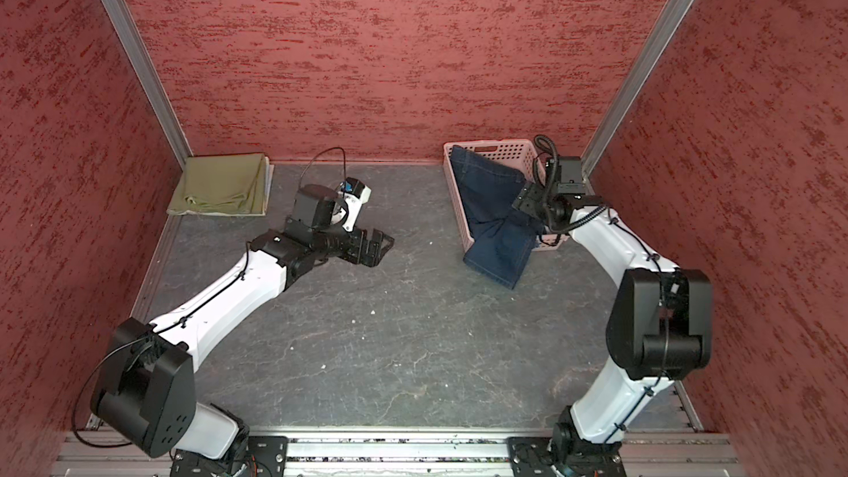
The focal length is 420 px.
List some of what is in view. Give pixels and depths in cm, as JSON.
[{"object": "olive green skirt", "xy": [227, 184], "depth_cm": 110.4}, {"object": "floral pastel skirt", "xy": [269, 169], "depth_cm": 121.4}]
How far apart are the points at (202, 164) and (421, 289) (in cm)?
70.0
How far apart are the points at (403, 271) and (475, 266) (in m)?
0.173
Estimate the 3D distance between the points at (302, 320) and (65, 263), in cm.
46.6
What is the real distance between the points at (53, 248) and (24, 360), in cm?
18.7
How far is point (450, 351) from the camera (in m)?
0.890
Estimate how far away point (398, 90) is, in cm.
106.3
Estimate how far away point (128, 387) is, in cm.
45.1
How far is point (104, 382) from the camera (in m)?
0.443
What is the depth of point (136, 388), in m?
0.452
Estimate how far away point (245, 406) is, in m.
0.814
